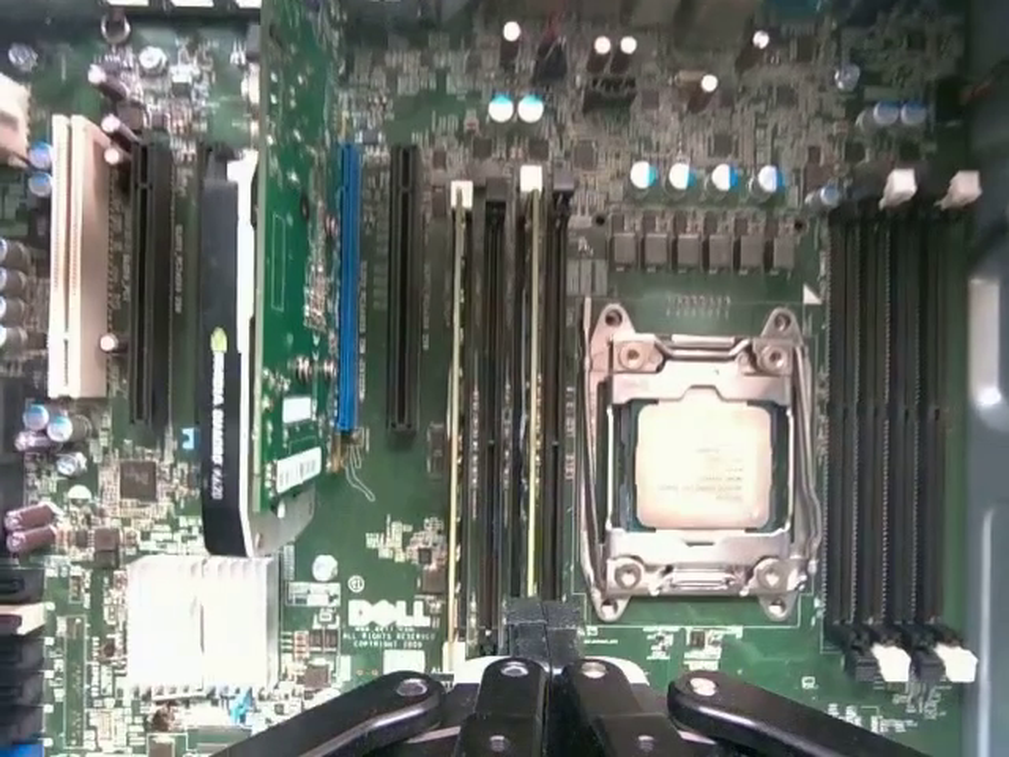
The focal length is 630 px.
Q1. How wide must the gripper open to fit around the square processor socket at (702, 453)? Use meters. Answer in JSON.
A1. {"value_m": 0.044}

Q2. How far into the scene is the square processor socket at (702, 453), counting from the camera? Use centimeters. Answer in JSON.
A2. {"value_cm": 19.8}

